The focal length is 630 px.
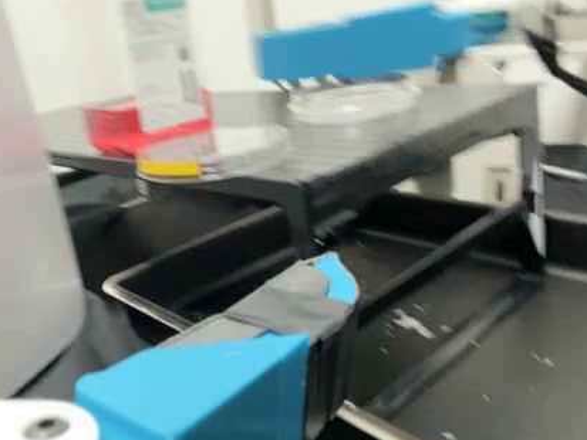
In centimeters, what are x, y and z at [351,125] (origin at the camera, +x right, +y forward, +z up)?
(3.6, 39.6, 5.9)

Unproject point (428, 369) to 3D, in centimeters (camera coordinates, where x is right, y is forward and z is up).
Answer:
(8.0, 39.2, -8.9)

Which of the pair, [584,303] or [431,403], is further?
[584,303]

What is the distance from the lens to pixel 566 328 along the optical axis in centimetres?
42.5

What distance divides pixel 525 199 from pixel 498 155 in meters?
0.159

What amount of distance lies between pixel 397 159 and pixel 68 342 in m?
0.283

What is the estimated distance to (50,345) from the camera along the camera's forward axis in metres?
0.447

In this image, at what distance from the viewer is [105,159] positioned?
16.61 inches

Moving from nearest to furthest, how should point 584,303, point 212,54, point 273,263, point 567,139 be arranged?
point 584,303, point 273,263, point 567,139, point 212,54

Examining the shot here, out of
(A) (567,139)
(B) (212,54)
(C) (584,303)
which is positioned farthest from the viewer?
(B) (212,54)

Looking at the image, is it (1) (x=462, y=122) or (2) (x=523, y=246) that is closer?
(1) (x=462, y=122)

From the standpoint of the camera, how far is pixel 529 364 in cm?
39.5

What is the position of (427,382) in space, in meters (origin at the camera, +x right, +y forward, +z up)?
(0.077, 0.386, -0.095)

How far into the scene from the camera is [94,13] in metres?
0.389

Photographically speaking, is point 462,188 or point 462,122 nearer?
point 462,122

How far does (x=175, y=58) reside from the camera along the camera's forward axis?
16.16 inches

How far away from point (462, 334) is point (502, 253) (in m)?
0.123

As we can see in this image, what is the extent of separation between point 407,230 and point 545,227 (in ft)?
0.436

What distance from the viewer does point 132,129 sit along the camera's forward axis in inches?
16.10

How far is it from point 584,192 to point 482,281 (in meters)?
0.212

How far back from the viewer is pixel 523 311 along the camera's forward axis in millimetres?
449

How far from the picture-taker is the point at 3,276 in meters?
0.405

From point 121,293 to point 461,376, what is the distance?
24.3 centimetres
